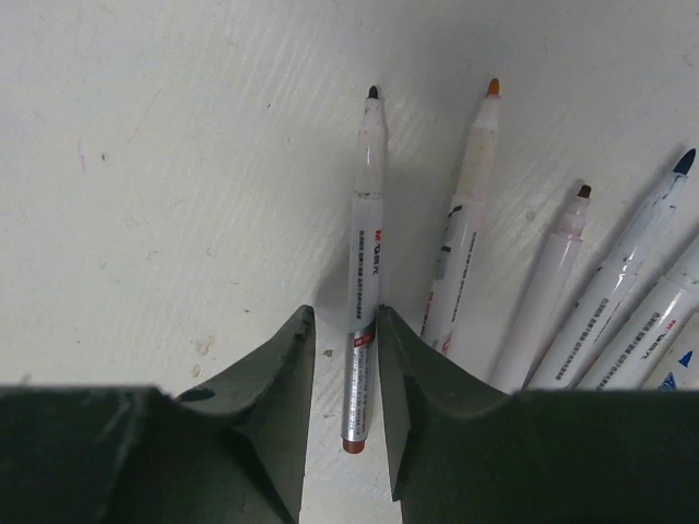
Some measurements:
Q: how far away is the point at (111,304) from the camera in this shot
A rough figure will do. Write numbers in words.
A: One hundred seventy-seven millimetres.
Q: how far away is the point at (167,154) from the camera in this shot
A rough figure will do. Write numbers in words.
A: One hundred forty-nine millimetres.
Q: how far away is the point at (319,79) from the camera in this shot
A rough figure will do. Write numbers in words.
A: One hundred thirty millimetres.
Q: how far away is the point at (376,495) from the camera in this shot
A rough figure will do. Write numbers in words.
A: One hundred eighty millimetres.
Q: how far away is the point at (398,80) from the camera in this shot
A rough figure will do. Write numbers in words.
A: One hundred twenty-five millimetres.
